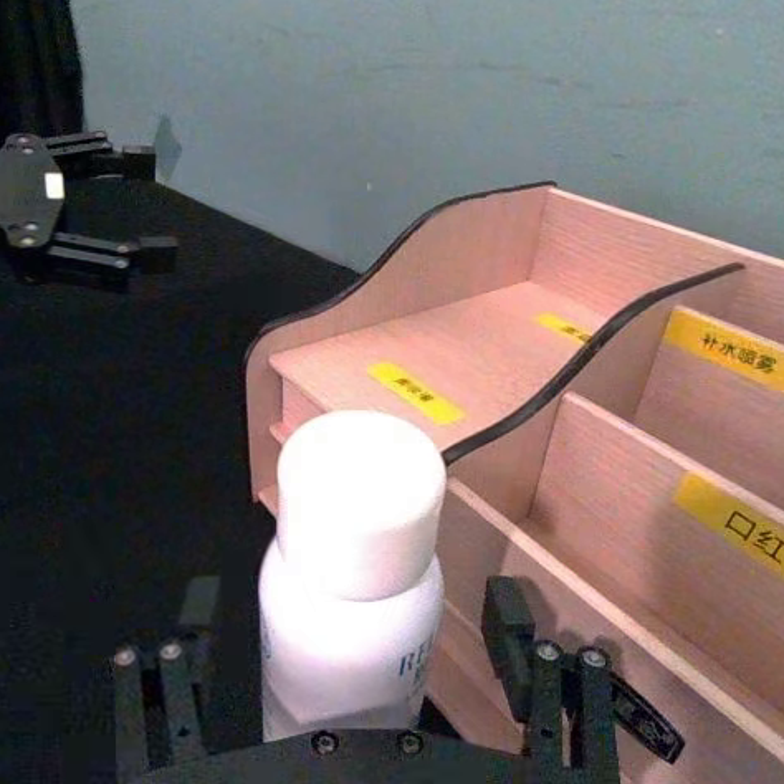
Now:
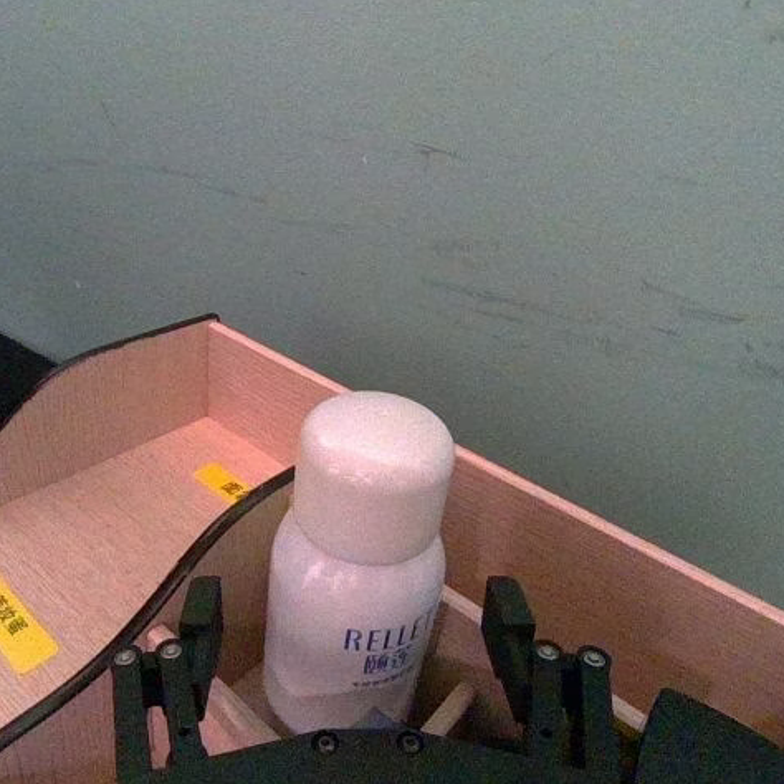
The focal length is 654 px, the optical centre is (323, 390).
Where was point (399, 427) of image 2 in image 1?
out of view
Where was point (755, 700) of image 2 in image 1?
out of view
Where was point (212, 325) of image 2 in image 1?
[551, 189]
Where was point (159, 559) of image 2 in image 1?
[525, 370]
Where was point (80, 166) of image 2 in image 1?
[391, 71]
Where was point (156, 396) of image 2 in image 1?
[497, 250]
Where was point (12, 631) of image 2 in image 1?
[423, 399]
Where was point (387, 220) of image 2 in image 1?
[733, 92]
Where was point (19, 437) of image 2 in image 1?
[402, 264]
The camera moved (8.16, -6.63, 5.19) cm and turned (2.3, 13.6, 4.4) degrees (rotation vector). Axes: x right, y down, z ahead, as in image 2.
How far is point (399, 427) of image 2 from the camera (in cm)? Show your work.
Match in image 1: out of view, so can't triangulate
Depth by eye ≈ 14.3 cm
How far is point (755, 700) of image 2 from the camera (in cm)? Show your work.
Match in image 1: out of view, so can't triangulate
Depth by eye ≈ 19.0 cm
